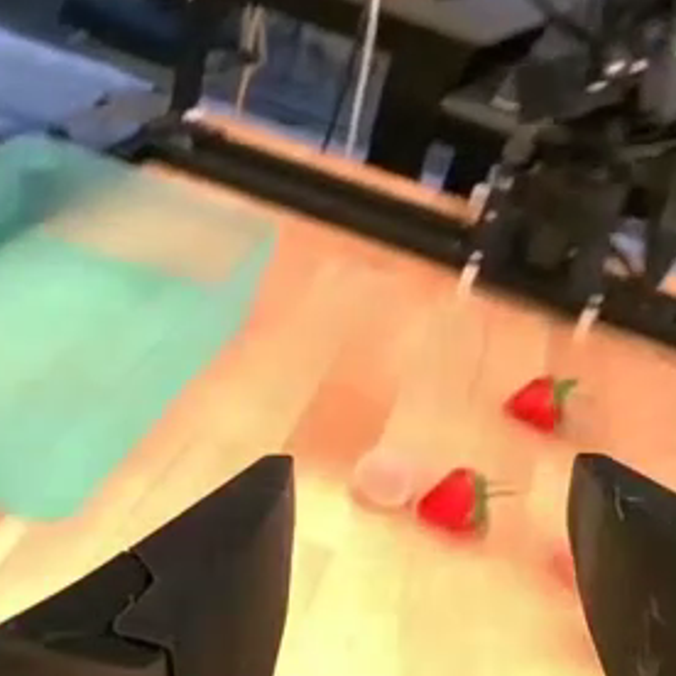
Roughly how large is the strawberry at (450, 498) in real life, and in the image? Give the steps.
Actual size: about 3.3 cm
Edge pixels: (423, 495), (486, 504)
Size in the image = sqrt((486 - 423)^2 + (504 - 495)^2) = 64 px
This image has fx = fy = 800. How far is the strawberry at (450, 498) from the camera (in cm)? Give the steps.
Distance from the camera = focal length * actual size / size in the image = 800 * 3.3 / 64 = 41.2 cm
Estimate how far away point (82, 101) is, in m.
3.17
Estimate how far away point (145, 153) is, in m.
0.70
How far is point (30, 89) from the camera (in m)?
3.13
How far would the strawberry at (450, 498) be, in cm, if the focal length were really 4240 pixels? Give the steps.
Distance from the camera = focal length * actual size / size in the image = 4240 * 3.3 / 64 = 218.6 cm
